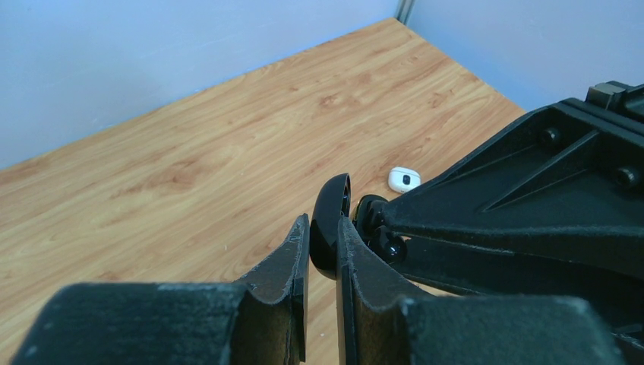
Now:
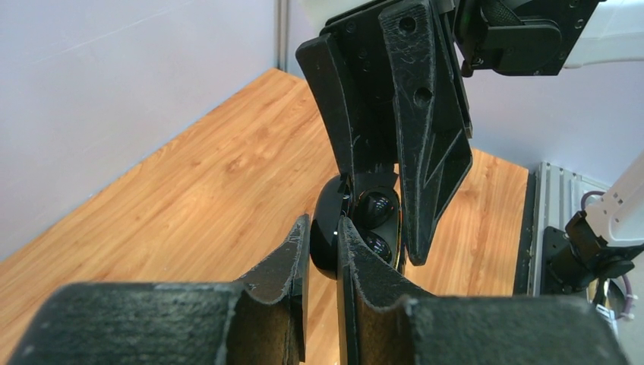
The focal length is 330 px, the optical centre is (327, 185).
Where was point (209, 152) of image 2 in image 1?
[309, 82]
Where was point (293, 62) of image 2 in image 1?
[415, 17]
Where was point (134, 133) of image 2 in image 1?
[247, 43]
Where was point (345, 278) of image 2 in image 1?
on the gripper
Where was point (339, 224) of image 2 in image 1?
on the gripper
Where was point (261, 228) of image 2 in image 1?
[338, 167]
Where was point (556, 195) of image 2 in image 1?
out of view
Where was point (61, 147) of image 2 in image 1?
[186, 36]
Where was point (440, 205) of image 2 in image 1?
moved
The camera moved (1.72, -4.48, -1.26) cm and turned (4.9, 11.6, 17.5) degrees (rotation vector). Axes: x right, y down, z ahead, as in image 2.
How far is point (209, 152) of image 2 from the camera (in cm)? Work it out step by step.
In image 1: (309, 82)
Lens distortion: small
With the camera's turn undone = (309, 82) rotated by (-4.9, -11.6, -17.5) degrees = (216, 129)
Disparity in y = 129 − 152 = -23 px
Pixels from centre = 129 − 185 = -56 px
Depth = (focal length × move down − pixels from centre × move ahead) / disparity = (330 × (-4.48) − (-56) × (-1.26)) / (-23) = (-1478.4 − 70.56) / (-23) = -1548.96 / (-23) = 67.3 cm
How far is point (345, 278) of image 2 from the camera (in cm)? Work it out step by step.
In image 1: it moves with the camera, so can't triangulate
Depth ≈ 8.5 cm
